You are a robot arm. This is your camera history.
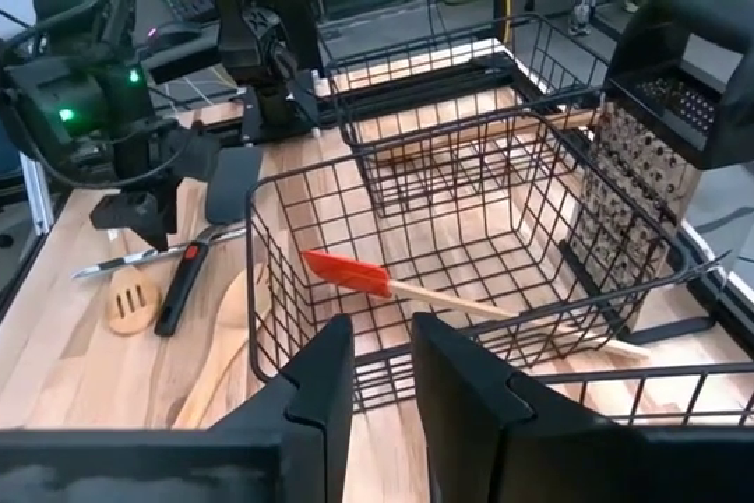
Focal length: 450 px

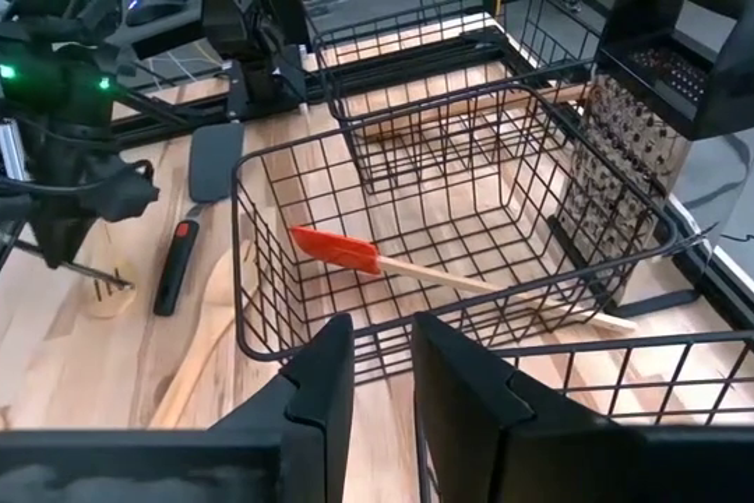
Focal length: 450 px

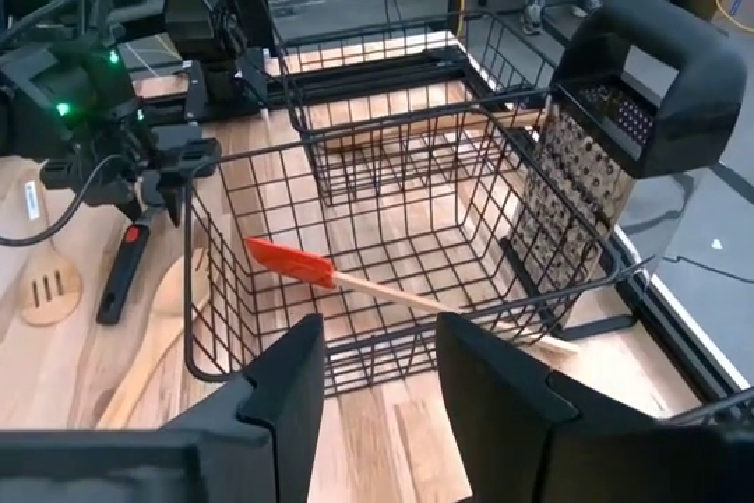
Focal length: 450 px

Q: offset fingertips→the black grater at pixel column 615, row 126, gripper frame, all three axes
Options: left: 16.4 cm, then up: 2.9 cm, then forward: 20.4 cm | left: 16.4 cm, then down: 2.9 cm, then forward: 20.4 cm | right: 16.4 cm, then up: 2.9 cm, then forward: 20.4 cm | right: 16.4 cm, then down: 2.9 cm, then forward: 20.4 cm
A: right: 16.4 cm, then up: 2.9 cm, then forward: 20.4 cm
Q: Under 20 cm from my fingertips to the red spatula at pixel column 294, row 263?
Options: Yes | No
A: No
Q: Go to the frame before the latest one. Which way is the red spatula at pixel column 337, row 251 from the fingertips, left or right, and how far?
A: Left: 1.9 cm
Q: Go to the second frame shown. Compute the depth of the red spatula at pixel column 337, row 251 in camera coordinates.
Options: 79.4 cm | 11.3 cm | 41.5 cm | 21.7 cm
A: 41.5 cm
